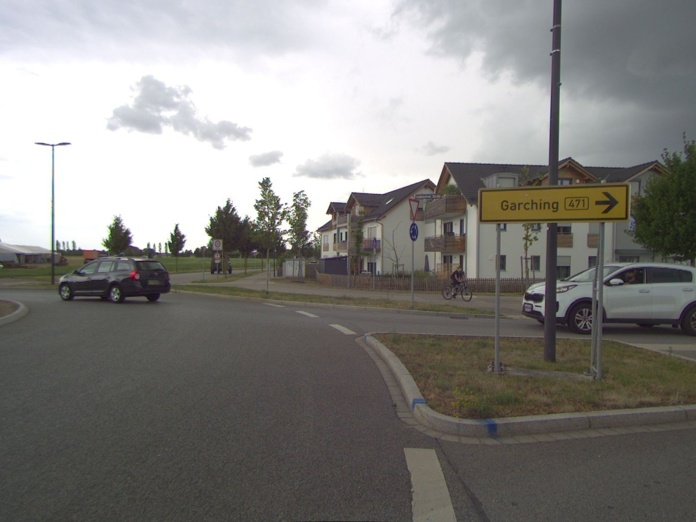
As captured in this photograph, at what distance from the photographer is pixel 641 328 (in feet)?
34.4

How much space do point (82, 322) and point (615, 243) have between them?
3610 cm

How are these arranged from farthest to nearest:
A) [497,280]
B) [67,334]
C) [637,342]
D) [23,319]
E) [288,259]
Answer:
[288,259], [497,280], [23,319], [637,342], [67,334]

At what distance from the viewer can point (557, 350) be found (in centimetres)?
724

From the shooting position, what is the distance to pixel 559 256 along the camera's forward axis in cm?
3307

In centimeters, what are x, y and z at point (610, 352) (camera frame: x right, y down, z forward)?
(432, 144, 710)

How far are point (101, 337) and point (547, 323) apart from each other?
9.90 meters

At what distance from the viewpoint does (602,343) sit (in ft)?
25.3

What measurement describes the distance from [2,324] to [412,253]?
3910 centimetres

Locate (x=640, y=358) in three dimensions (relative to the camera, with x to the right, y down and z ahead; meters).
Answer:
(4.54, 1.45, 6.68)

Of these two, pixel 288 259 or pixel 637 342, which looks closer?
pixel 637 342

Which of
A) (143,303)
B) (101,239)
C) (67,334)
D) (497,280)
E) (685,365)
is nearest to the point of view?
(685,365)

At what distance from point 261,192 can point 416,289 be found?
9366mm

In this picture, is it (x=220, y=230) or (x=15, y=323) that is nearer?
(x=15, y=323)

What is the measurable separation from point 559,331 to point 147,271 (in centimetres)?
1231

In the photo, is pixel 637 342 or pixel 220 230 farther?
pixel 220 230

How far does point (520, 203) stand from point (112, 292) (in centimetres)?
1383

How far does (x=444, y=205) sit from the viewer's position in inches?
1342

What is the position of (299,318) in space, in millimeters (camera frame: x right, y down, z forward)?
(-1216, 1380, 10706)

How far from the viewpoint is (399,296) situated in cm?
1944

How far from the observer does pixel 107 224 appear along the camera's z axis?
43.1m

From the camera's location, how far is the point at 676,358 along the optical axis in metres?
6.63

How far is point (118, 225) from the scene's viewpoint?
142 feet
